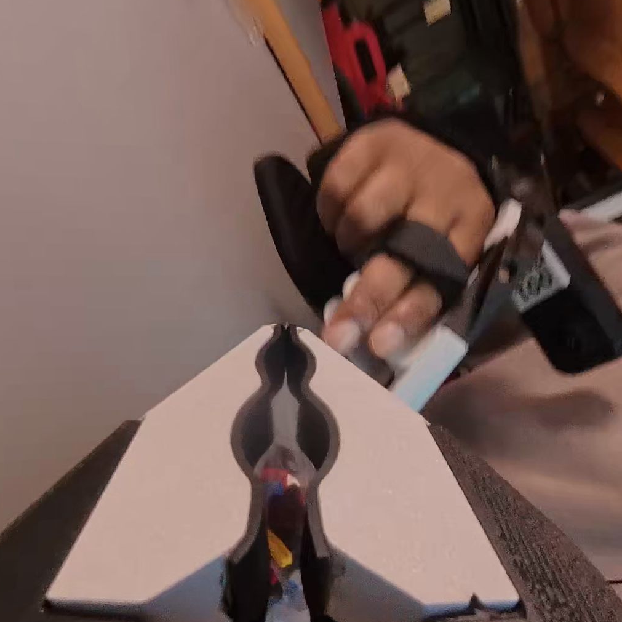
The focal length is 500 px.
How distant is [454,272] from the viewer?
22.0 cm

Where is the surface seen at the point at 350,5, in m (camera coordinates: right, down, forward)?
(0.353, -2.828, 5.162)

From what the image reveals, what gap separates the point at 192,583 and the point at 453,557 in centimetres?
3.7

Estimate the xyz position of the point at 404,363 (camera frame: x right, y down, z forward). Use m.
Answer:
(0.040, 0.025, 0.218)

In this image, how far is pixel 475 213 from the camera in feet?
0.800

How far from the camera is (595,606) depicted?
0.061 m

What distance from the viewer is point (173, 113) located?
286 mm

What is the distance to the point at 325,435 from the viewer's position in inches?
3.78

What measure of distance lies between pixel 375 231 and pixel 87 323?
0.135m

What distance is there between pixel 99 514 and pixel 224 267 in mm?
197

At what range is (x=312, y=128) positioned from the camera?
679 millimetres

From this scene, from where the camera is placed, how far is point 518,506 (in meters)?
0.077

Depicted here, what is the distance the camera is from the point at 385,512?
0.244 ft

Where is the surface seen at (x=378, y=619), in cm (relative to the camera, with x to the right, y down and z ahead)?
(0.9, 4.3, 6.4)

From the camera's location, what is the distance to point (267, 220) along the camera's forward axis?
359 mm
